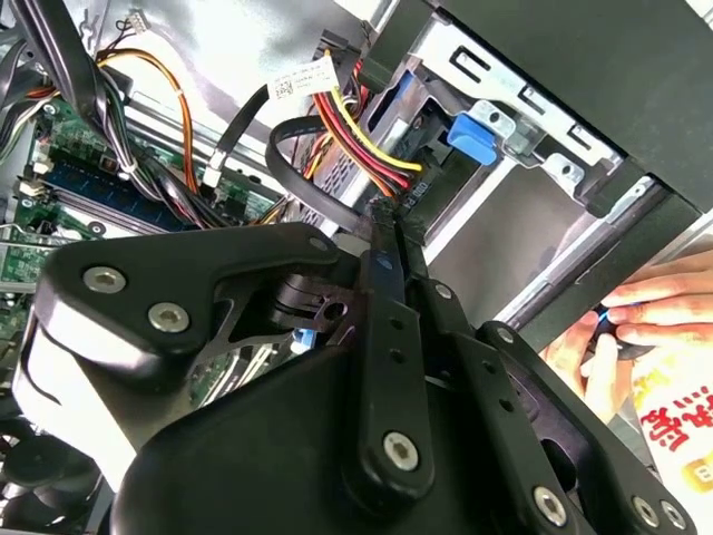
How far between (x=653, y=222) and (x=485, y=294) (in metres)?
0.090

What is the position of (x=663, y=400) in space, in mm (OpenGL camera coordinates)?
(410, -180, -580)

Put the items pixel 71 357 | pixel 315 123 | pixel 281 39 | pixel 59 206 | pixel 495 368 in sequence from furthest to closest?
pixel 59 206
pixel 281 39
pixel 315 123
pixel 495 368
pixel 71 357

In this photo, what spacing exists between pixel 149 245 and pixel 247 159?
0.235 m

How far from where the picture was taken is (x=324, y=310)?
0.369 feet

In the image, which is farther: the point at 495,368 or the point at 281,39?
the point at 281,39

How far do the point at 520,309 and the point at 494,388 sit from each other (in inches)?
4.15

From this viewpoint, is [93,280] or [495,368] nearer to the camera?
[93,280]

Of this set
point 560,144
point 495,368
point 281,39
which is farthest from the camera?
point 281,39

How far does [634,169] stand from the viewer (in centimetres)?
14.6

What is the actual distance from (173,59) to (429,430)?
27.6cm

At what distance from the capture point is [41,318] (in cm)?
6.7

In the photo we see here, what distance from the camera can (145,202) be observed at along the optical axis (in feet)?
0.944

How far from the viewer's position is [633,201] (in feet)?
0.508

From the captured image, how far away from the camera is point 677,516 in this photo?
7.9cm

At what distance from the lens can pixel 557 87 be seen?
124 millimetres

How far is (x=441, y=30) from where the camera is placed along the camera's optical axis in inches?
4.57

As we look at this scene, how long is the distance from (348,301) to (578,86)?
0.090 m

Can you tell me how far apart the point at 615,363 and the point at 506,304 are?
0.902 feet

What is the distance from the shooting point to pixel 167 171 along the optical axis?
0.237 meters

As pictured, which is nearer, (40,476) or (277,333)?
(277,333)

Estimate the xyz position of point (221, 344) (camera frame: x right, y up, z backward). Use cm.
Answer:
(-2.9, -1.8, -9.7)

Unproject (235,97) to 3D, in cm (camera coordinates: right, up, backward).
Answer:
(-7.6, 10.7, -28.2)
